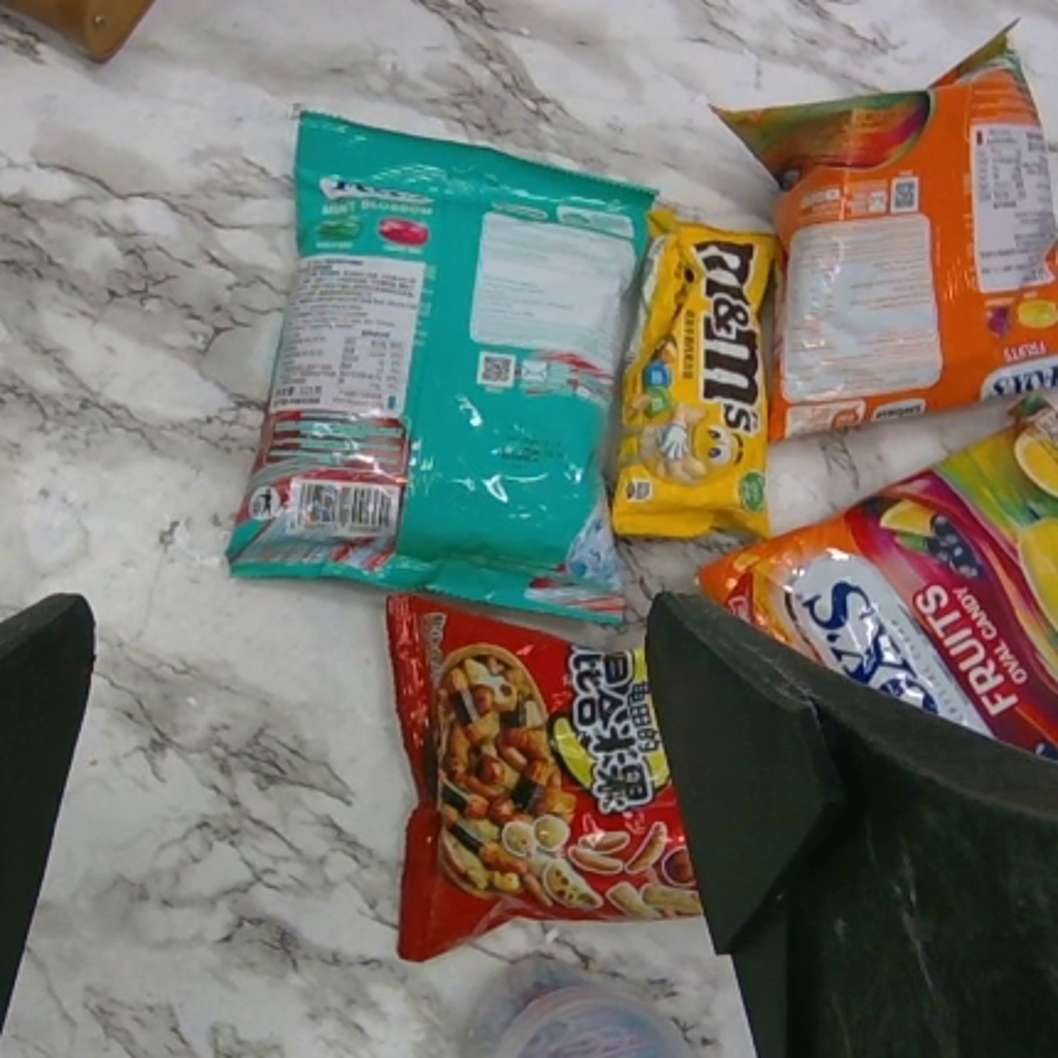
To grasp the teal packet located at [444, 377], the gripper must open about 11.6 centimeters.
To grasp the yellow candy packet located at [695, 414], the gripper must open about 5.1 centimeters.
